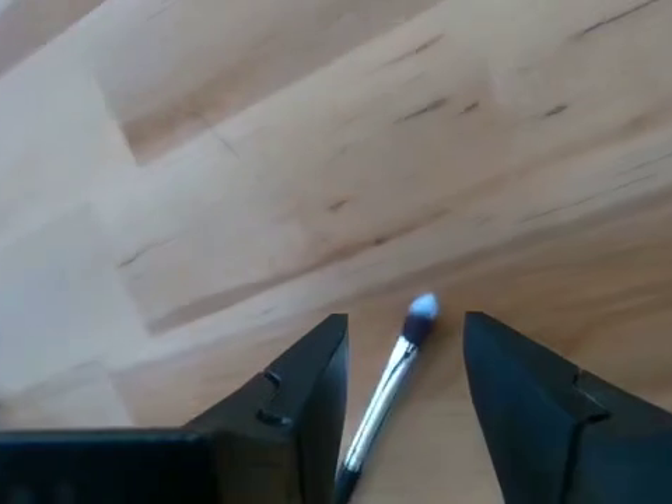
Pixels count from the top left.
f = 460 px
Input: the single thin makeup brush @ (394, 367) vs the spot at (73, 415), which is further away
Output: The spot at (73, 415)
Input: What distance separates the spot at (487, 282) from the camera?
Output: Approximately 110 millimeters
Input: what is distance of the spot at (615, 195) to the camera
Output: Approximately 97 millimeters
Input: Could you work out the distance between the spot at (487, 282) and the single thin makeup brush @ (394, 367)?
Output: Approximately 34 millimeters
